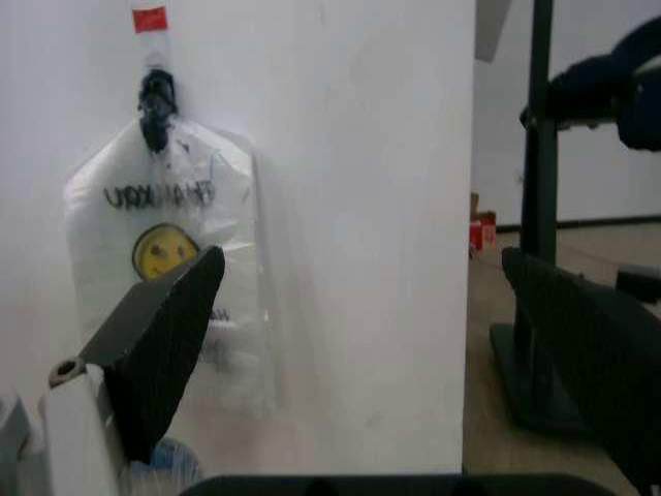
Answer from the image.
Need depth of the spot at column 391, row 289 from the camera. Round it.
59 centimetres

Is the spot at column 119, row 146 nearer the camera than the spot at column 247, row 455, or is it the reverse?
the spot at column 119, row 146

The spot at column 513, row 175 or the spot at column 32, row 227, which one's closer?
the spot at column 32, row 227

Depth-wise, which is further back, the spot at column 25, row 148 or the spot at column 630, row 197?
the spot at column 630, row 197

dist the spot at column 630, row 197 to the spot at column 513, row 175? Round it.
95 centimetres

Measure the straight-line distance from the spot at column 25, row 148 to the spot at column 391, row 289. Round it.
62 centimetres

